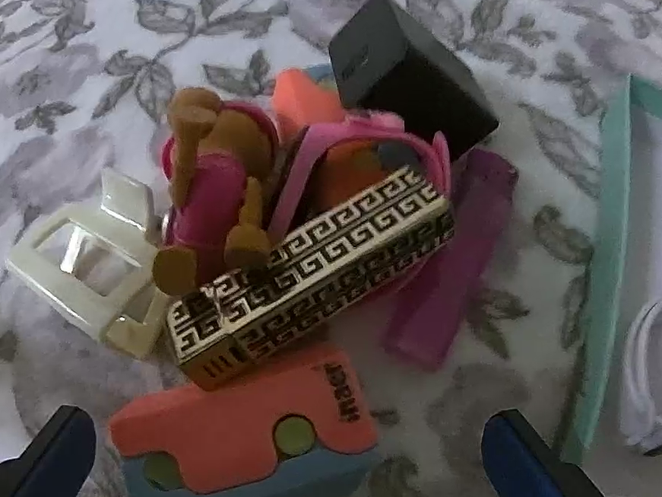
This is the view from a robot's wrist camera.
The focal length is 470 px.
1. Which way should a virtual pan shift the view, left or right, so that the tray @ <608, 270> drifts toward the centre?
Right.
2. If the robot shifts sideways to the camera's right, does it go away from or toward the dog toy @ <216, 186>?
Away from.
